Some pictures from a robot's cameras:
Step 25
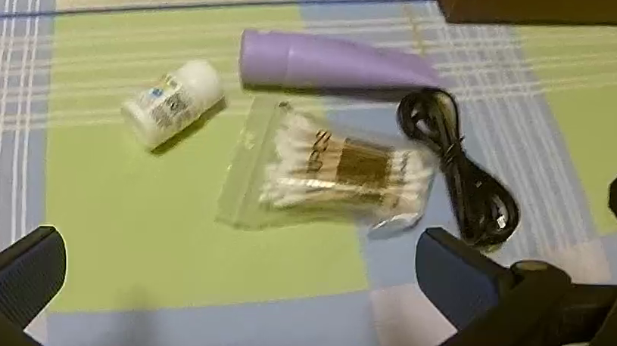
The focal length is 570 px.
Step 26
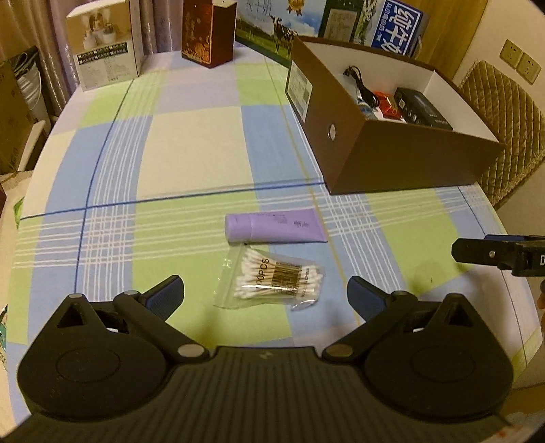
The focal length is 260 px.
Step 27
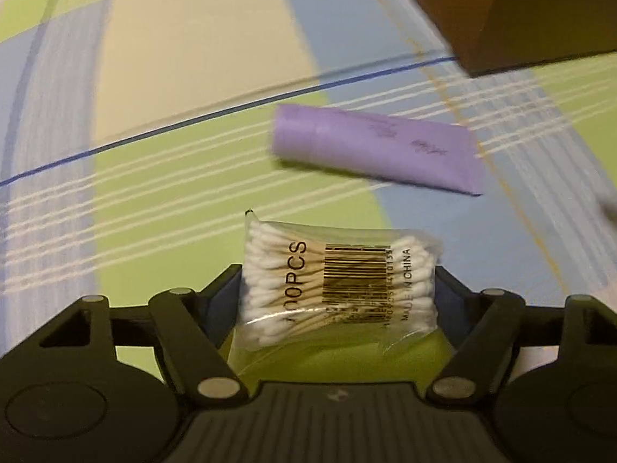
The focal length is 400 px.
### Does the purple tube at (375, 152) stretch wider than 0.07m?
no

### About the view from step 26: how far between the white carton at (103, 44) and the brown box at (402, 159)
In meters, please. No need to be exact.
roughly 0.55m

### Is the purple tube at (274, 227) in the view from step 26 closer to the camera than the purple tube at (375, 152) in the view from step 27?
no

